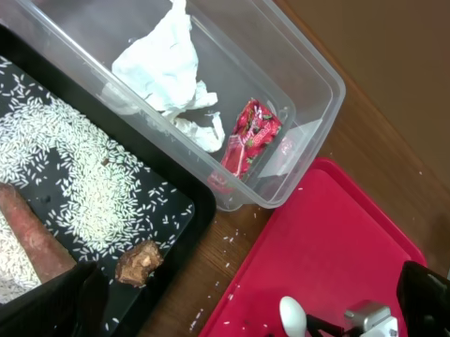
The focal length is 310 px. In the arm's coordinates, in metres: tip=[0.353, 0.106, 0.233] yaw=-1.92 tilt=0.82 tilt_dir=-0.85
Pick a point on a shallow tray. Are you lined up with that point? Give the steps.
Shallow tray: pixel (175, 217)
Spot straight below the gripper: (141, 253)
Gap right in the picture ≈ 0.035 m
Gap up in the picture ≈ 0.037 m
Picture right, in the arm's axes = (cos(yaw), sin(yaw)) = (cos(-1.92), sin(-1.92)) = (-0.342, -0.940)
Picture up, in the arm's axes = (-sin(yaw), cos(yaw)) = (0.940, -0.342)
Move = gap right * picture right + gap up * picture up = 0.035 * (-0.342, -0.940) + 0.037 * (0.940, -0.342) = (0.023, -0.046) m
New position = tip + move = (0.353, 0.106) + (0.023, -0.046) = (0.376, 0.060) m
Length of the move = sqrt(0.023^2 + (-0.046)^2) = 0.051 m
Lined up (within 0.02 m)? 0.051 >= 0.02, so no
